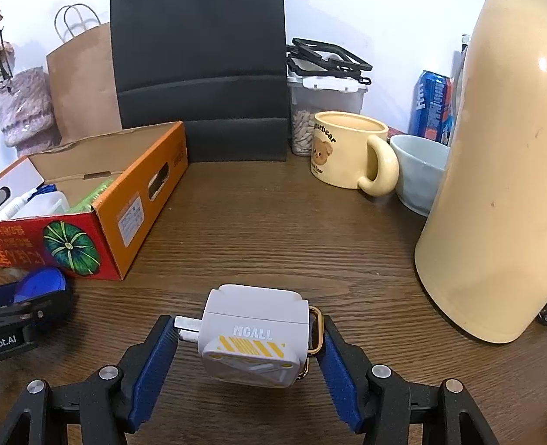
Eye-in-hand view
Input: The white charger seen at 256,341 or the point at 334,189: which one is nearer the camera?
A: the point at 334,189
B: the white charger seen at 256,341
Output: B
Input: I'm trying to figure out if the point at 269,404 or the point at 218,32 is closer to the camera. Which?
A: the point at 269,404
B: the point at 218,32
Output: A
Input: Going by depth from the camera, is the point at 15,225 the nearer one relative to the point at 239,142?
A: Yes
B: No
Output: A
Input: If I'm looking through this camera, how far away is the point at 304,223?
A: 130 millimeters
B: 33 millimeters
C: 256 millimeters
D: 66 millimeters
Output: C
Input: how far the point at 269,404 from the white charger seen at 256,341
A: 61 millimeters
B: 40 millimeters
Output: A
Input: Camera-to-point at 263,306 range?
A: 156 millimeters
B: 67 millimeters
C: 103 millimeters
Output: C
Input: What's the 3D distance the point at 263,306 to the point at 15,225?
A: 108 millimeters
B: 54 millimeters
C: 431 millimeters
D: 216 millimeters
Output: D
